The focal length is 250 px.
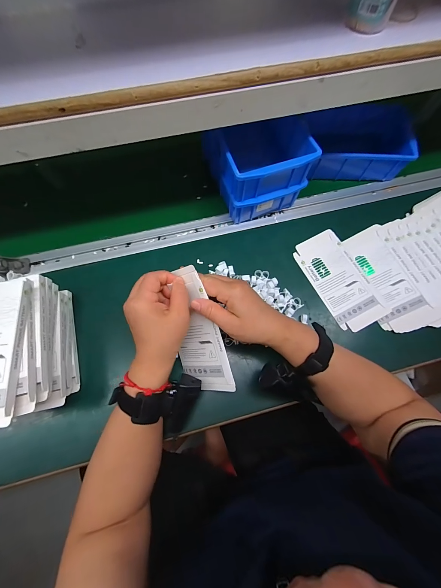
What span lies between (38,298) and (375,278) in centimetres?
49.6

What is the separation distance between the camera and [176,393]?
0.324 meters

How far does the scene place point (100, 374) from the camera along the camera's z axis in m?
0.438

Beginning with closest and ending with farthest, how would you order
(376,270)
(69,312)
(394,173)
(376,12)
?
(376,12) → (69,312) → (376,270) → (394,173)

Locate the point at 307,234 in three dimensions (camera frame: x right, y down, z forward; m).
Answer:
(0.158, -0.108, 0.460)

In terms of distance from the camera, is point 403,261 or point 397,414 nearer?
point 397,414

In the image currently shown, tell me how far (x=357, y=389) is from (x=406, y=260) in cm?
24.0

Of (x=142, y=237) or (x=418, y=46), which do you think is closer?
(x=418, y=46)

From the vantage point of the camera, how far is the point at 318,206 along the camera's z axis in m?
0.483

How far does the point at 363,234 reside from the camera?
1.444 ft

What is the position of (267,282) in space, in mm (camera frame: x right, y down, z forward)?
(77, -19, 414)

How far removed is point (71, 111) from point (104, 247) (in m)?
0.232

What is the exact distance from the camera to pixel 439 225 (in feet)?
1.411

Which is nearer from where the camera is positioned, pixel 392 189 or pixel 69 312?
pixel 69 312

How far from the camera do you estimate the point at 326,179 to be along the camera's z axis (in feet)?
1.644

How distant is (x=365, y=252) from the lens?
0.434 m

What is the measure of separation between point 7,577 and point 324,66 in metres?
1.539

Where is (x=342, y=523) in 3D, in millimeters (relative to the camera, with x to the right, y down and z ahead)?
(104, 197, 218)

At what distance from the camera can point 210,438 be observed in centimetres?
61.8

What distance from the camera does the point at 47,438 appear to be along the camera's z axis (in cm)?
34.4

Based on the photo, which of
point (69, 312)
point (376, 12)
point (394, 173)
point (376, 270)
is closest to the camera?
point (376, 12)

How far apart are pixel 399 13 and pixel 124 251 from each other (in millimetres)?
481

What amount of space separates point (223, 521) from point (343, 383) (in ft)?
0.708
